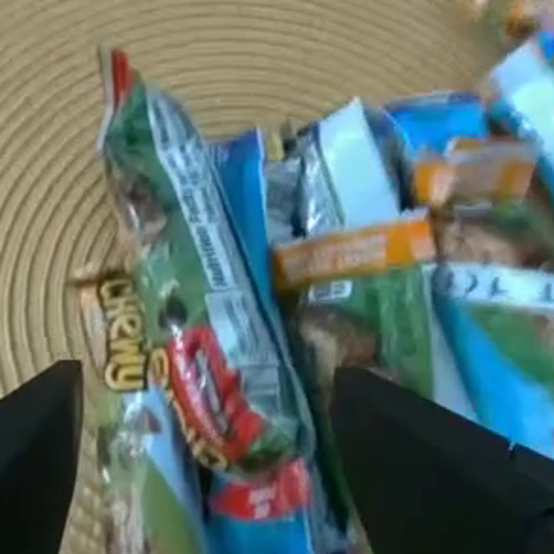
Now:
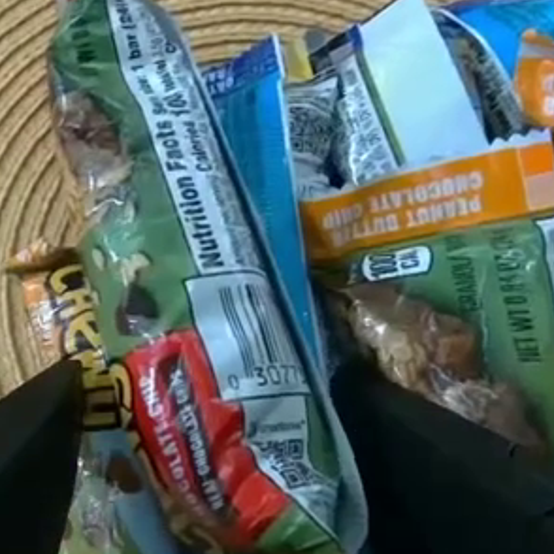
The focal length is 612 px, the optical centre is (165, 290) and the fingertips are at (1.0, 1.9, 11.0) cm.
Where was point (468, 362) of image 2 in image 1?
[372, 355]
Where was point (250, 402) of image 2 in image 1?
[244, 369]
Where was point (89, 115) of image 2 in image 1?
[136, 184]
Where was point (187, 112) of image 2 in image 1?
[201, 182]
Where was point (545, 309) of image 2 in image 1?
[421, 323]
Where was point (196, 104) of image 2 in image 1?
[207, 176]
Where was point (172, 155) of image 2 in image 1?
[192, 212]
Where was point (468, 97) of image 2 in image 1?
[387, 180]
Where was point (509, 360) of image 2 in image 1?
[398, 355]
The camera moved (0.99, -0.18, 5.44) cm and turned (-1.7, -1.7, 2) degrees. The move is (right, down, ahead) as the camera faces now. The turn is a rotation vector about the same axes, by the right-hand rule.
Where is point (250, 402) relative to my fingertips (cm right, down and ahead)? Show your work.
Match in image 1: (244, 369)
Lens distortion: small
Without the rotation = (244, 369) rotated by (1.7, 1.7, -2) degrees = (265, 348)
Disparity in y = 348 - 402 = -54 px
Pixels from centre = 348 - 290 = 58 px
Depth = (focal length * move down - pixels from centre * move ahead) / disparity = (612 * (-0.18) - 58 * 5.44) / (-54) = (-110.16 - 315.52) / (-54) = -425.68 / (-54) = 7.9 cm
Right of the camera = (x - centre x) * depth / focal length = (250 - 165) * 7.9 / 612 = 1.1 cm
Down from the camera = (y - centre y) * depth / focal length = (402 - 290) * 7.9 / 612 = 1.4 cm
From the fingertips = (right, down, depth) - fingertips = (1.1, 1.4, 7.9) - (1.0, 1.9, 11.0) = (0.1, -0.5, -3.1) cm
Would the fingertips close on that exact spot? maybe
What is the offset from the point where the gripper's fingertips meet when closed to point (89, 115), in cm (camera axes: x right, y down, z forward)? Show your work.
Match in image 1: (136, 184)
Lens distortion: small
Without the rotation = (136, 184) rotated by (1.7, 1.7, -2) degrees = (150, 166)
Disparity in x = 150 - 89 = 61 px
Pixels from centre = 150 - 165 = -15 px
Depth = (focal length * move right - pixels from centre * move ahead) / disparity = (612 * 0.99 - (-15) * 5.44) / 61 = (605.88 - (-81.6)) / 61 = 687.48 / 61 = 11.3 cm
Right of the camera = (x - centre x) * depth / focal length = (89 - 165) * 11.3 / 612 = -1.4 cm
Down from the camera = (y - centre y) * depth / focal length = (115 - 290) * 11.3 / 612 = -3.2 cm
From the fingertips = (right, down, depth) - fingertips = (-1.4, -3.2, 11.3) - (1.0, 1.9, 11.0) = (-2.4, -5.1, 0.3) cm
Would the fingertips close on that exact spot? no
